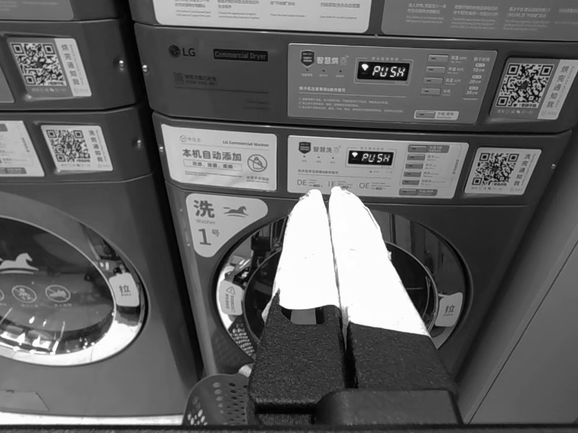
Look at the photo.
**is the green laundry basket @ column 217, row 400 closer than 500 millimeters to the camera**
No.

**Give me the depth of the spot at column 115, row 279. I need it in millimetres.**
861

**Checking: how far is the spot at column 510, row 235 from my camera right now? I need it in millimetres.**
725

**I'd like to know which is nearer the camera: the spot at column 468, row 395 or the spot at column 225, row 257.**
spot at column 225, row 257

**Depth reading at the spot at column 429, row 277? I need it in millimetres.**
793

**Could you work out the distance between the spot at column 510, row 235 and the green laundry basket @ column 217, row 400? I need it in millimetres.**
820

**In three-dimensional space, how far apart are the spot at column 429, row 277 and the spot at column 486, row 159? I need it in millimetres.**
278

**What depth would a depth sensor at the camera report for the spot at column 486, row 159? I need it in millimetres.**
618

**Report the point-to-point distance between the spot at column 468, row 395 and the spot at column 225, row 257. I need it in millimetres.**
796

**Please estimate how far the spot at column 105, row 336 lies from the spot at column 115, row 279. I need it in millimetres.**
208

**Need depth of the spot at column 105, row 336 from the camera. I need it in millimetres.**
972

